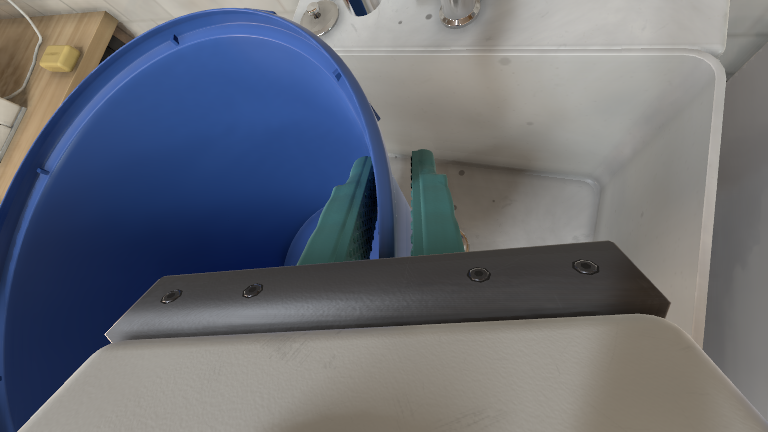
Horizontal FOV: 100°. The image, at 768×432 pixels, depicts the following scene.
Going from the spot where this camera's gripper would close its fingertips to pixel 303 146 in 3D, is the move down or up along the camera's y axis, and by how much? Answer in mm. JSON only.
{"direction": "up", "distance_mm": 44}

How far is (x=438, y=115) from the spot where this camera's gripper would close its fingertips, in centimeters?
41.7

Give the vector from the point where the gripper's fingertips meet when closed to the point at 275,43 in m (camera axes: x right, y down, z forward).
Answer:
(-0.068, -0.074, 0.002)

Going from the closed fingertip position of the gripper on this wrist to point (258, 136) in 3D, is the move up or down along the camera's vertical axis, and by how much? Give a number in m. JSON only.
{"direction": "up", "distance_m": 0.049}

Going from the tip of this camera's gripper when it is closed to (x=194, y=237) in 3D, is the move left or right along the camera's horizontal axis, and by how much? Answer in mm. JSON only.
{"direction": "left", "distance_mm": 198}

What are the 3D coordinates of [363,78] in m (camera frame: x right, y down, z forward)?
(-0.033, -0.220, 0.524)

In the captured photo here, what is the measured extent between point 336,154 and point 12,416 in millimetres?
275

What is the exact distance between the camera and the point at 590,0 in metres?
0.381

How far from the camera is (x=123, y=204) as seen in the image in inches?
10.73

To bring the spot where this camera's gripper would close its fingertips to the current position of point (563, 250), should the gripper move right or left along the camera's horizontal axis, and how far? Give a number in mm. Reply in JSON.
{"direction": "right", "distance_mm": 32}

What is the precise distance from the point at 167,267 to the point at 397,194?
250 millimetres

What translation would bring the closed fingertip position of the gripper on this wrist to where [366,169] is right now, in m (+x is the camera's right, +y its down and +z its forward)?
(-0.015, 0.001, -0.022)

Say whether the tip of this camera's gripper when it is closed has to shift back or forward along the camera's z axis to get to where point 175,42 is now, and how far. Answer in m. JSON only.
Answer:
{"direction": "forward", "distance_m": 0.027}

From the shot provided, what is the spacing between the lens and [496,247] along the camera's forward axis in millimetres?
641

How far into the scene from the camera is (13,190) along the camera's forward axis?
0.222 metres

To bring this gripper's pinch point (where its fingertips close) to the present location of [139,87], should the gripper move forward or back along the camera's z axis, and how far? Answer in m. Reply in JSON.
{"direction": "forward", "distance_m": 0.049}

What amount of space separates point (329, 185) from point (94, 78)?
0.739 ft

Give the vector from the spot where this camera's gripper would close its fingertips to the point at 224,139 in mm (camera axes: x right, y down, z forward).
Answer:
(-150, -45, 111)

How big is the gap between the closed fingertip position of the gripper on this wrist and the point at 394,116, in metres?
0.453

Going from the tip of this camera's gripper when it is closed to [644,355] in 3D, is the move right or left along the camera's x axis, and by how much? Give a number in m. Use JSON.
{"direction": "right", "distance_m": 0.031}
